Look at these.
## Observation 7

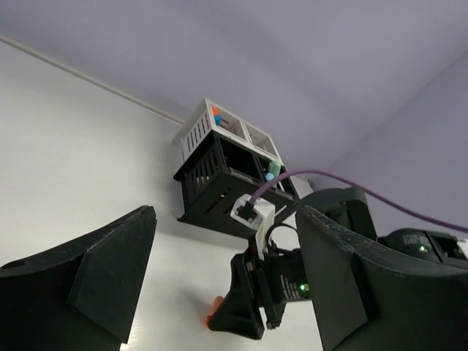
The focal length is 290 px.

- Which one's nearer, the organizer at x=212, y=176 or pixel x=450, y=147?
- The organizer at x=212, y=176
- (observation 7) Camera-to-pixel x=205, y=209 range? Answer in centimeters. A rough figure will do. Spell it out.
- Forty-seven centimetres
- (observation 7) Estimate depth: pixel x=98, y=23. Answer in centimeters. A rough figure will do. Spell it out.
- Fifty-four centimetres
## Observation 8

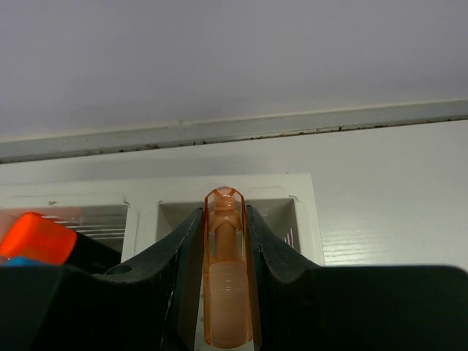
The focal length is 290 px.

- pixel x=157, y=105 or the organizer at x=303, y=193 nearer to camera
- The organizer at x=303, y=193
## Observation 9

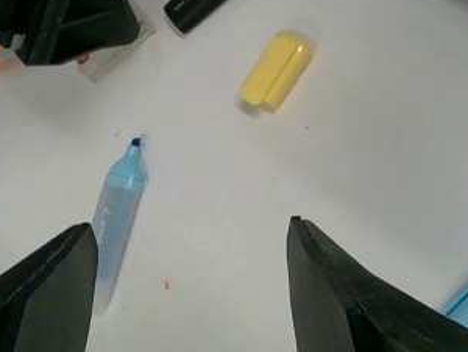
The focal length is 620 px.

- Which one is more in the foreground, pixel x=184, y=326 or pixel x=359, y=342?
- Pixel x=359, y=342
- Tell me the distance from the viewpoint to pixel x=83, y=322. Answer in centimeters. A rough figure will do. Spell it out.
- Thirteen centimetres
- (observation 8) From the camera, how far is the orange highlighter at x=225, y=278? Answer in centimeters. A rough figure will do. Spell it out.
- Thirteen centimetres
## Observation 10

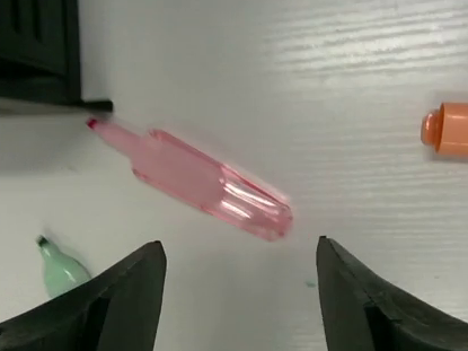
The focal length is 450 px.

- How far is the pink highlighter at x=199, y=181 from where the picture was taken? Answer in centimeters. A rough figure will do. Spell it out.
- Twenty-three centimetres
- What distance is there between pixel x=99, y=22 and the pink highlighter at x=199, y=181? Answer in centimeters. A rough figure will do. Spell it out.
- Ten centimetres
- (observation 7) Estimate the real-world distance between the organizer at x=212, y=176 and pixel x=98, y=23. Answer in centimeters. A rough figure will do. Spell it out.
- Thirty-eight centimetres
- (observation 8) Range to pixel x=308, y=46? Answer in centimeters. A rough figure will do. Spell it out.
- Twenty-eight centimetres
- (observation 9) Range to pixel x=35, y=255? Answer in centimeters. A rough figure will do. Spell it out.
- Twelve centimetres
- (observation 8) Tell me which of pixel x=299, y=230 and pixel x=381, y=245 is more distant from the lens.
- Pixel x=381, y=245
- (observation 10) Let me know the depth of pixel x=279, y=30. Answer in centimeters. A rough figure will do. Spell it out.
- Twenty-two centimetres
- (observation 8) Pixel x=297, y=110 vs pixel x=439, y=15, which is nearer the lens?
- Pixel x=439, y=15
